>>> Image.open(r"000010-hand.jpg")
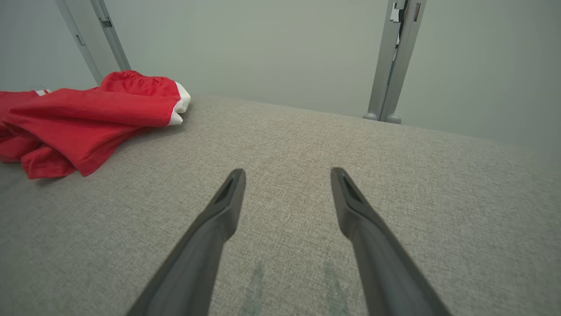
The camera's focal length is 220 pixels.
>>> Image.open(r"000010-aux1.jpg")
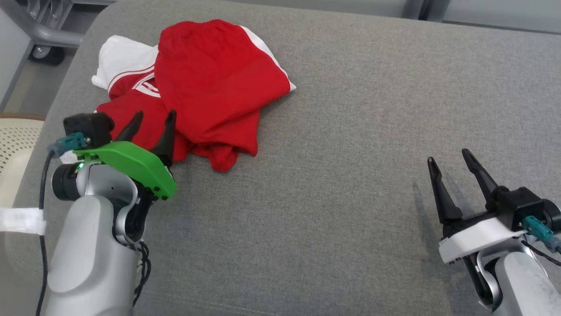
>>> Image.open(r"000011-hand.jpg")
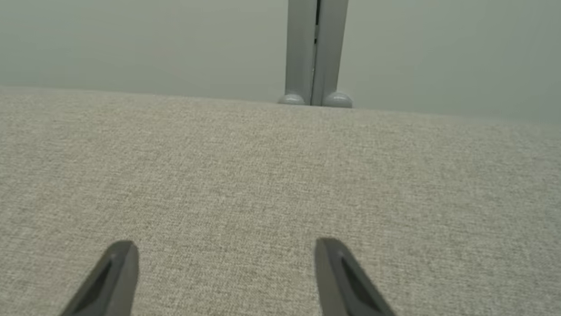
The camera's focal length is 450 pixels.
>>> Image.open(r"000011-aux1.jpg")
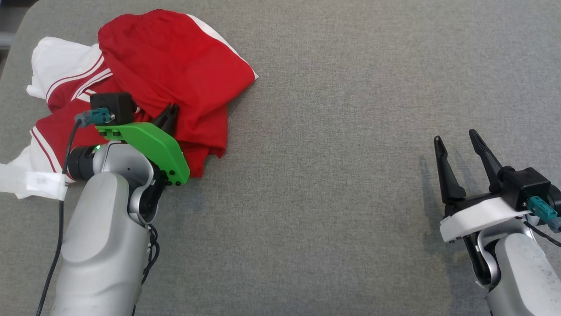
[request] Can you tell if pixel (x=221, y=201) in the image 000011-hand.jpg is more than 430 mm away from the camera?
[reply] no
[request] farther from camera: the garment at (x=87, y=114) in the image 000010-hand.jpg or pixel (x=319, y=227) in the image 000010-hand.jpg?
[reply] garment at (x=87, y=114) in the image 000010-hand.jpg
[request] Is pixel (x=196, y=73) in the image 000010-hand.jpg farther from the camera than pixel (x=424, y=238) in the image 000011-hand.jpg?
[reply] yes
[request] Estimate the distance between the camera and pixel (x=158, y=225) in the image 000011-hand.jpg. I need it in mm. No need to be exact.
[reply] 184
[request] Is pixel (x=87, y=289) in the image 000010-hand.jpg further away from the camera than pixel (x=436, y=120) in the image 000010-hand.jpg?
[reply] no
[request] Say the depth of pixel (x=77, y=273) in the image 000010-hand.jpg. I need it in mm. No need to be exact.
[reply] 139
